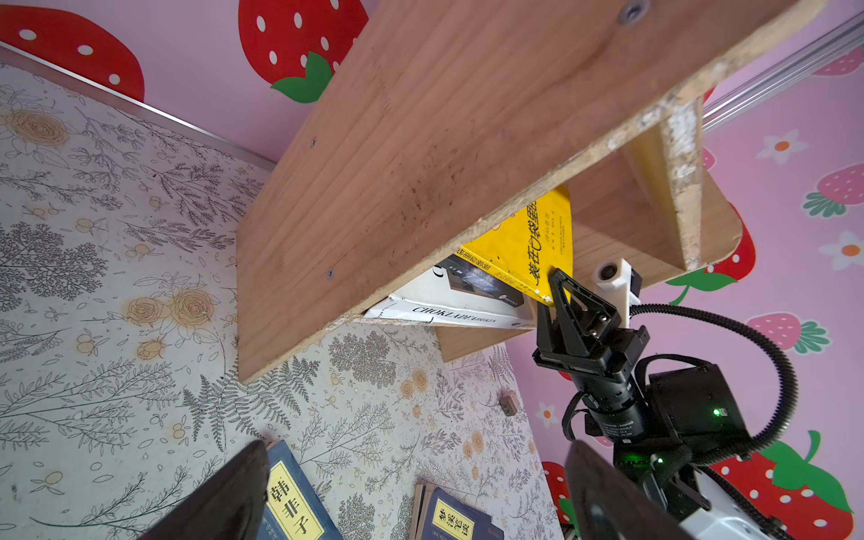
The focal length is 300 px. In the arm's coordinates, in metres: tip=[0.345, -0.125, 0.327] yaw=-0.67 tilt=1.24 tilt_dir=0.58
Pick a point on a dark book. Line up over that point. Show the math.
Dark book: pixel (295, 518)
Going straight down, the gripper lands at: (182, 510)
Error right in the picture ≈ 0.103 m
Error up in the picture ≈ -0.005 m
Picture right, in the arm's axes = (cos(yaw), sin(yaw)) = (cos(-0.67), sin(-0.67)) = (0.784, -0.621)
Picture up, in the arm's axes = (-sin(yaw), cos(yaw)) = (0.621, 0.784)
Move = error right × picture right + error up × picture up = 0.103 × (0.784, -0.621) + (-0.005) × (0.621, 0.784) = (0.078, -0.068) m
Goal = tip + move = (0.345, -0.125) + (0.078, -0.068) = (0.423, -0.193) m
Length of the move = √(0.078² + (-0.068)²) = 0.103 m
Lined up before moving (within 0.02 m)? 0.103 ≥ 0.02, so no
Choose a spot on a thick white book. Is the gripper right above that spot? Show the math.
Thick white book: pixel (436, 299)
Going straight down, the gripper lands at: (182, 510)
Error right in the picture ≈ 0.084 m
Error up in the picture ≈ 0.129 m
Picture right, in the arm's axes = (cos(yaw), sin(yaw)) = (cos(-0.67), sin(-0.67)) = (0.784, -0.621)
Picture up, in the arm's axes = (-sin(yaw), cos(yaw)) = (0.621, 0.784)
Move = error right × picture right + error up × picture up = 0.084 × (0.784, -0.621) + 0.129 × (0.621, 0.784) = (0.146, 0.049) m
Goal = tip + move = (0.345, -0.125) + (0.146, 0.049) = (0.491, -0.076) m
Length of the move = √(0.146² + 0.049²) = 0.154 m
Lined up (within 0.02 m)? 0.154 ≥ 0.02, so no
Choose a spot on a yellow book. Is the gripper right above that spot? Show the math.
Yellow book: pixel (520, 252)
Going straight down, the gripper lands at: (182, 510)
Error right in the picture ≈ 0.141 m
Error up in the picture ≈ 0.175 m
Picture right, in the arm's axes = (cos(yaw), sin(yaw)) = (cos(-0.67), sin(-0.67)) = (0.784, -0.621)
Picture up, in the arm's axes = (-sin(yaw), cos(yaw)) = (0.621, 0.784)
Move = error right × picture right + error up × picture up = 0.141 × (0.784, -0.621) + 0.175 × (0.621, 0.784) = (0.219, 0.050) m
Goal = tip + move = (0.345, -0.125) + (0.219, 0.050) = (0.564, -0.075) m
Length of the move = √(0.219² + 0.050²) = 0.225 m
Lined up (within 0.02 m)? 0.225 ≥ 0.02, so no
